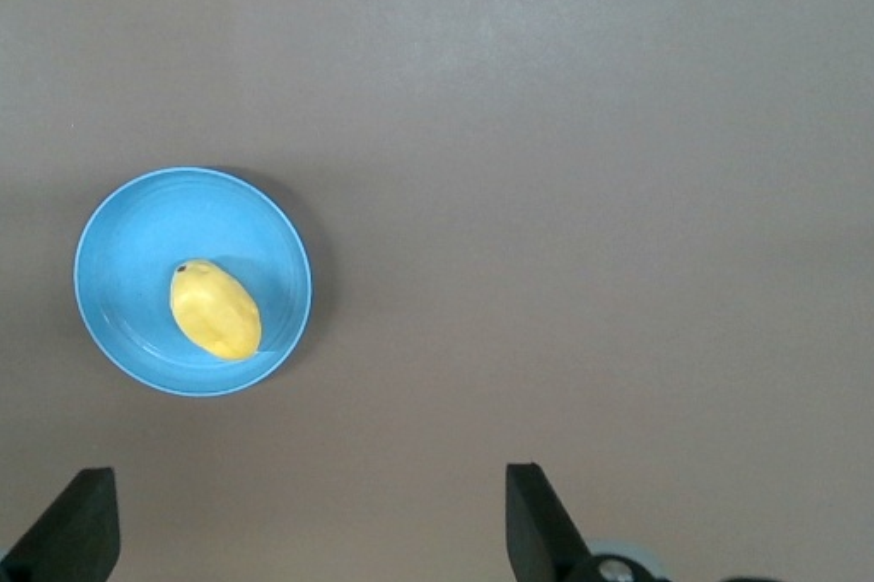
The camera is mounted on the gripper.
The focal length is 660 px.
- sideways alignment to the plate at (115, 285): Left: 19.2 centimetres.
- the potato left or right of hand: Left.
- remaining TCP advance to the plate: 40.3 centimetres.
